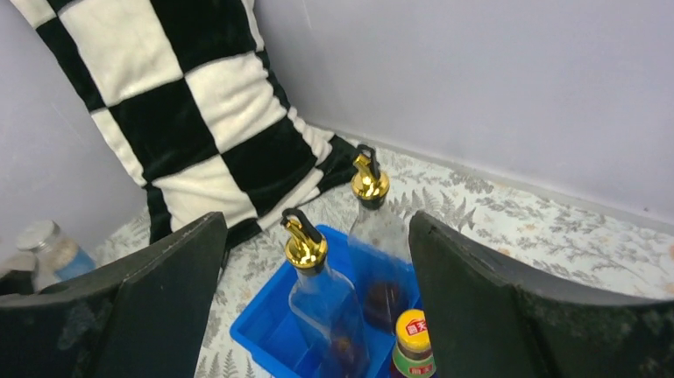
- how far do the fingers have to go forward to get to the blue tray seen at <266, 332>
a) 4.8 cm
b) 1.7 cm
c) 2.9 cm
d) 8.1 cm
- d
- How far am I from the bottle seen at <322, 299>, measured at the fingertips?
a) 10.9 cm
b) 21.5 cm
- b
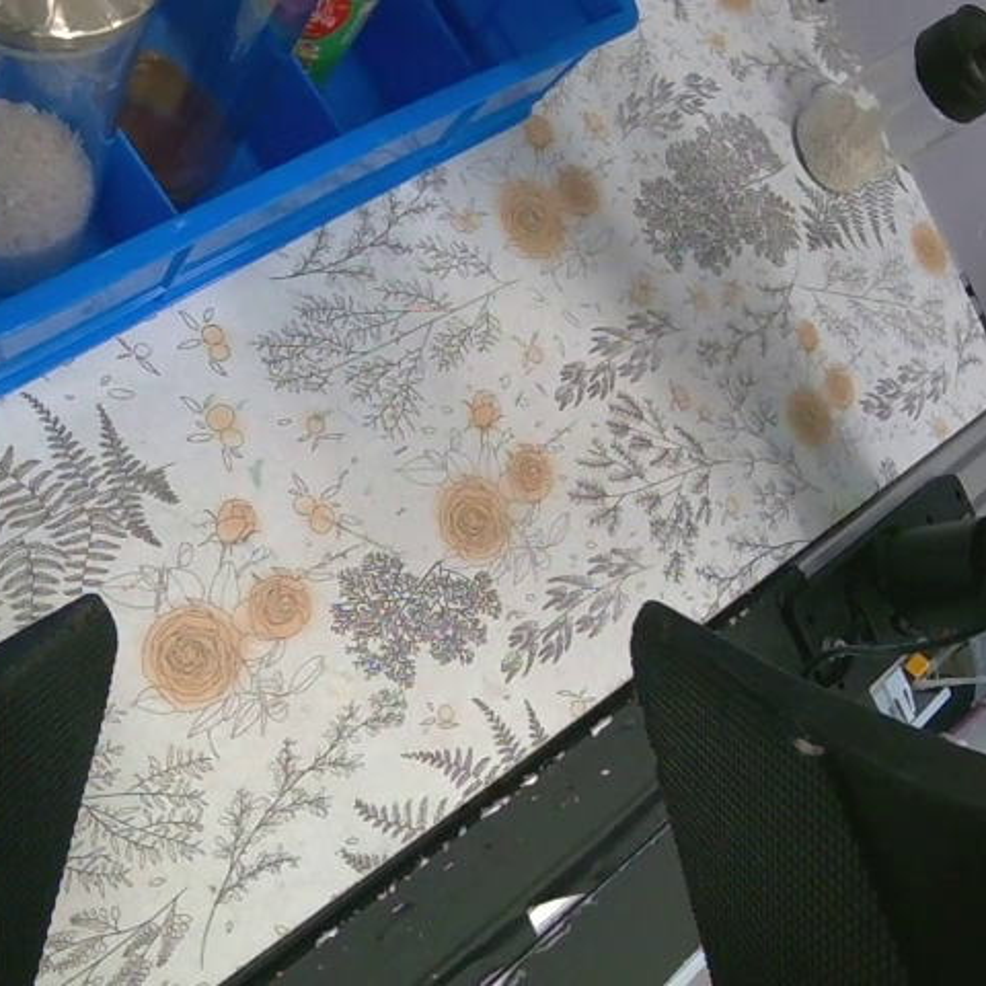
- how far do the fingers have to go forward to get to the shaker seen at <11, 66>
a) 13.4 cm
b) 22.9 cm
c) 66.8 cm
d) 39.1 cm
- a
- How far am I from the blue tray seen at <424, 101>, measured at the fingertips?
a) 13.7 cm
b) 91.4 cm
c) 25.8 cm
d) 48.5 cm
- c
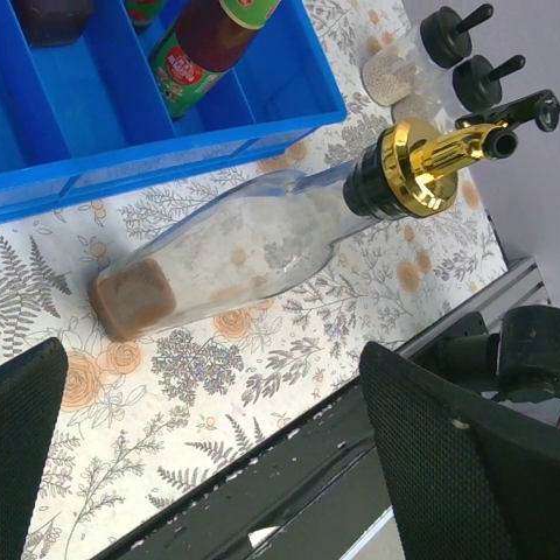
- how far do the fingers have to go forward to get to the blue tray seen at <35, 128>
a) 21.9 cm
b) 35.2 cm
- a
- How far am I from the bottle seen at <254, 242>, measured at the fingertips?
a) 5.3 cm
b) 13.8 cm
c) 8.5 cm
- c
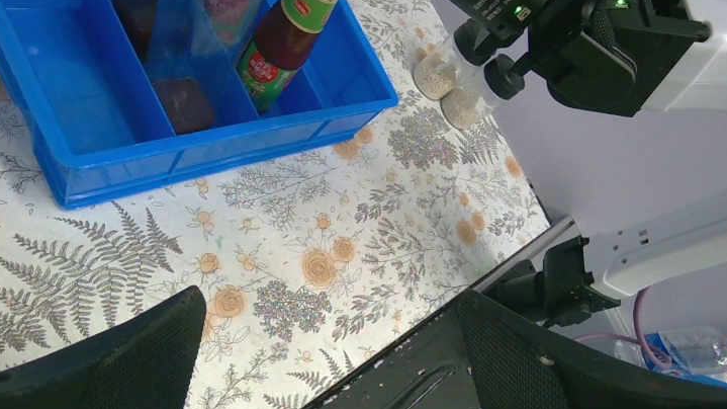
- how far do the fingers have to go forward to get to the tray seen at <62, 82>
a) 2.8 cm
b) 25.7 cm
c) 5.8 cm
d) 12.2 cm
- b
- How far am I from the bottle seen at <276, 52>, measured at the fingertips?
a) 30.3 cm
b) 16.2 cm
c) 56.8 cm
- a
